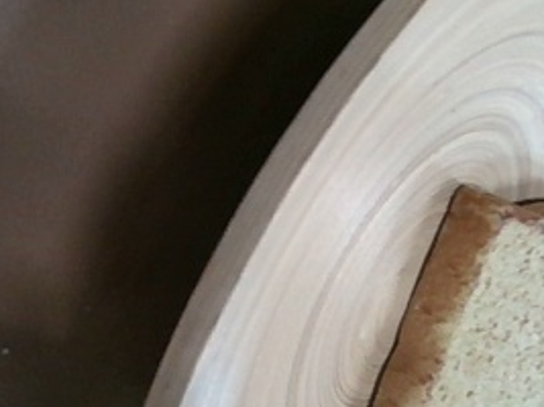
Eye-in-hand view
**Question:** The bread seen at x=514, y=351 from the spot at pixel x=111, y=51, distance?
**Answer:** 211 millimetres

**Question:** Camera distance of the plate seen at x=494, y=108?
**Answer:** 242 millimetres

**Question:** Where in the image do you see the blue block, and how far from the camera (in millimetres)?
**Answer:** No blue block visible

